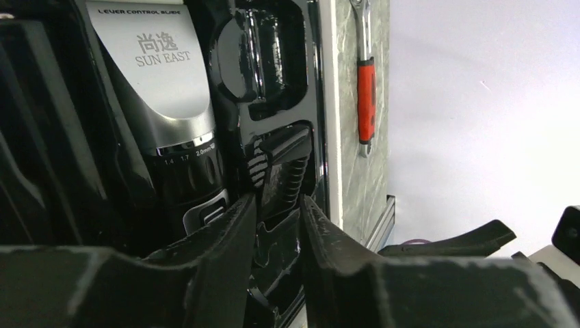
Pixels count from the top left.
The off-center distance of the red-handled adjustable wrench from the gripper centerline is 85 millimeters right.
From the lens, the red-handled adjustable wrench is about 333 millimeters away.
